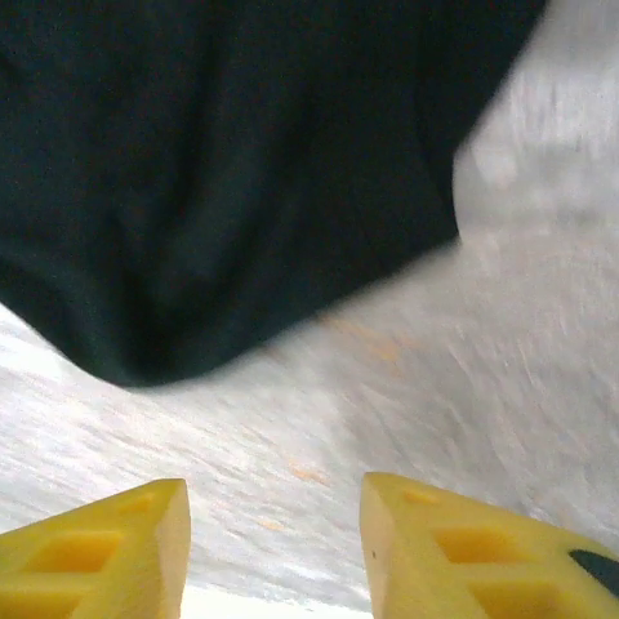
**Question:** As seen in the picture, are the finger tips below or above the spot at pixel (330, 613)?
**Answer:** above

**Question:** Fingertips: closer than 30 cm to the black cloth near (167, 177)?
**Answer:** yes

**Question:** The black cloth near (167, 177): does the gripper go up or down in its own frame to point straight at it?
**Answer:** up

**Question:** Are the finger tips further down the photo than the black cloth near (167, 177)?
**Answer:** yes

